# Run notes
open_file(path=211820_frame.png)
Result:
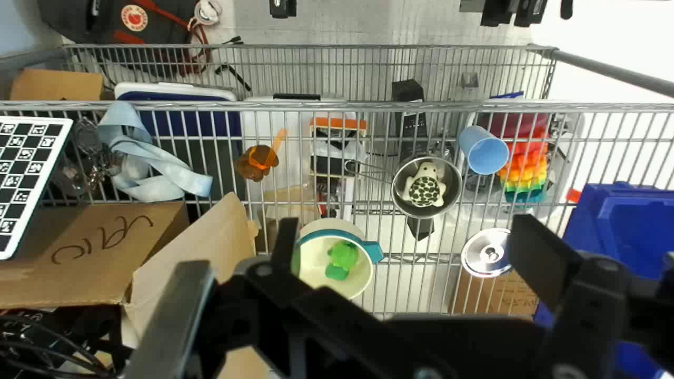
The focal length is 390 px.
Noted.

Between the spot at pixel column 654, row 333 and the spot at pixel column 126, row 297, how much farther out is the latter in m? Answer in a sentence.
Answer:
The spot at pixel column 126, row 297 is more remote from the camera than the spot at pixel column 654, row 333 by 0.308 m.
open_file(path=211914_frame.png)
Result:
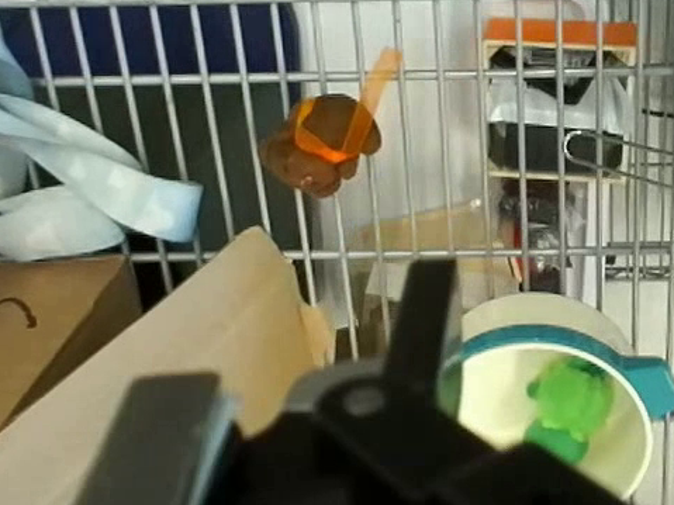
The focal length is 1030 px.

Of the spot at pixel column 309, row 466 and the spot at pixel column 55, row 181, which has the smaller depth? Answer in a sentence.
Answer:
The spot at pixel column 309, row 466 and the spot at pixel column 55, row 181 differ in depth, and the closer of them is the spot at pixel column 309, row 466.
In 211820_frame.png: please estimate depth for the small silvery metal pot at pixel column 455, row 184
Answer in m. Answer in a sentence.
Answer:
From where the picture was taken, the small silvery metal pot at pixel column 455, row 184 is about 0.563 m away.
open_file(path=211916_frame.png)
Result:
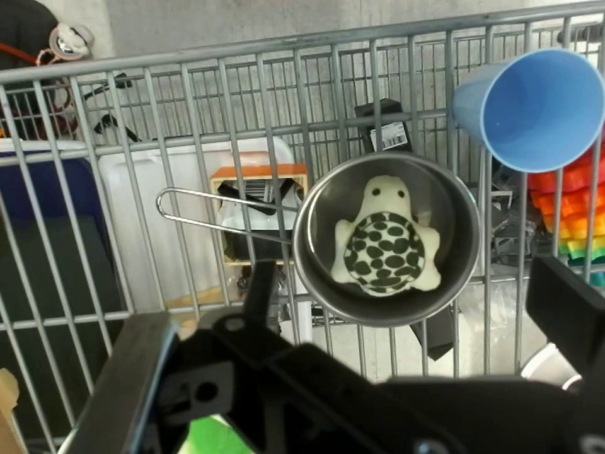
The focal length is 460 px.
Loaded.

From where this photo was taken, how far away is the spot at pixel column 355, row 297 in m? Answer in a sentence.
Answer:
From where the picture was taken, the spot at pixel column 355, row 297 is about 0.270 m away.
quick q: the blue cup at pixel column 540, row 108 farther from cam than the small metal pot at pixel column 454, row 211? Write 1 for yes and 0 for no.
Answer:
0
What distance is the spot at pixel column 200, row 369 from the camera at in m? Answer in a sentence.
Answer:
The spot at pixel column 200, row 369 sits 0.111 m from the camera.
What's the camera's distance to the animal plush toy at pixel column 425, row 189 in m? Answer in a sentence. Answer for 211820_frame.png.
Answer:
The animal plush toy at pixel column 425, row 189 appears at a camera distance of 0.570 m.
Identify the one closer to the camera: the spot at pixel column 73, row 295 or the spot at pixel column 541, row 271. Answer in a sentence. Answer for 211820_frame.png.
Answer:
Comparing how far the spot at pixel column 73, row 295 and the spot at pixel column 541, row 271 are from the camera, the nearer is the spot at pixel column 541, row 271.
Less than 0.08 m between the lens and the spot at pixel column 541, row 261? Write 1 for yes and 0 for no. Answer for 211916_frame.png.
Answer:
0
